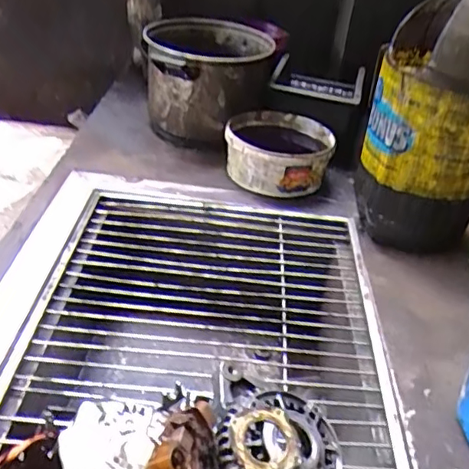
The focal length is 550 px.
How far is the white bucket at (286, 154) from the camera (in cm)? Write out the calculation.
Opposite edges: (226, 149), (335, 149)
Real size ≈ 19.6 cm
Apparent size = 335 − 226 = 109 px
Distance from the camera = focal length × real size / apparent size = 550 × 19.6 / 109 = 98.9 cm
